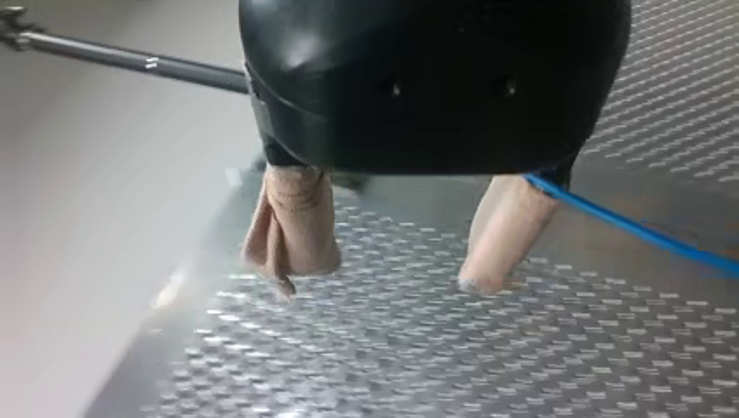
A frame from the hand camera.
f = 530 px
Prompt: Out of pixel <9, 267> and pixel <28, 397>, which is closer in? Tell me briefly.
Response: Looking at pixel <9, 267> and pixel <28, 397>, what sits nearer the lens is pixel <28, 397>.

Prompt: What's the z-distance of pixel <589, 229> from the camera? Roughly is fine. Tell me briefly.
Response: Along the camera's viewing axis, pixel <589, 229> is 47 cm out.

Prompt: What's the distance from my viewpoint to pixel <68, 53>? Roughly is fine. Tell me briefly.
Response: The estimated depth of pixel <68, 53> from the camera is 78 cm.

